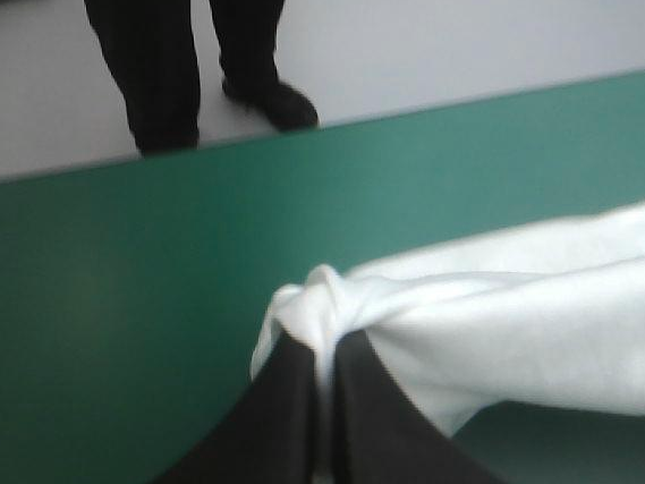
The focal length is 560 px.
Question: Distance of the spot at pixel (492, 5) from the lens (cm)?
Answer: About 130 cm from the camera.

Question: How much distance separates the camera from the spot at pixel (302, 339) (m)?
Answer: Somewhere near 0.11 m.

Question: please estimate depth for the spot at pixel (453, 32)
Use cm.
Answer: I'd say 127 cm.

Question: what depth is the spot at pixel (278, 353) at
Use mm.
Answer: 101 mm, roughly.

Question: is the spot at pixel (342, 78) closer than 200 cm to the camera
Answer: yes

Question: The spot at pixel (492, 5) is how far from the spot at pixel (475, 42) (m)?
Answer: 0.13 m or so.

